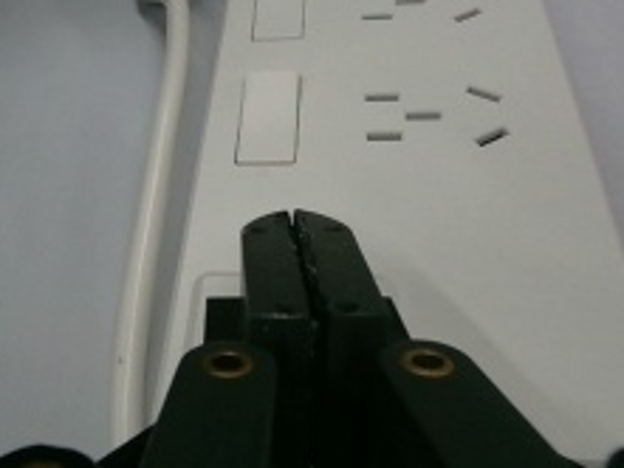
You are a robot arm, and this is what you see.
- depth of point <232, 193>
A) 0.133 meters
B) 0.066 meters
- A
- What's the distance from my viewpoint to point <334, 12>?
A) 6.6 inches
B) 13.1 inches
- A
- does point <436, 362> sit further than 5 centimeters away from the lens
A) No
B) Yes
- B
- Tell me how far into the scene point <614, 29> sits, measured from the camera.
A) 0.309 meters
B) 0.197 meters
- B
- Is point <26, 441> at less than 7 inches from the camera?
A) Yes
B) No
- A
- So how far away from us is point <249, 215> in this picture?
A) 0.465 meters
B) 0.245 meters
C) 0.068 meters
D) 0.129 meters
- D
